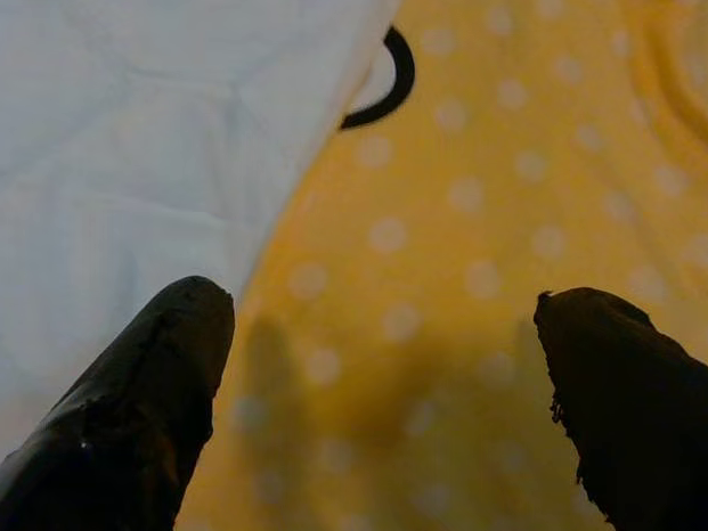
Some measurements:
Tell me the distance between the camera and the surface at (13,182). -> 6.0 inches
Check if the surface at (159,391) is closer to camera than the surface at (466,521). Write 1 for yes and 0 for no. -> 1
Which is the far one, the surface at (64,312) or the surface at (177,49)? -> the surface at (177,49)
what is distance between the surface at (13,182) and the surface at (177,49) -> 2.9 inches
How far into the scene is the surface at (403,313), counting from the camera? -> 5.6 inches
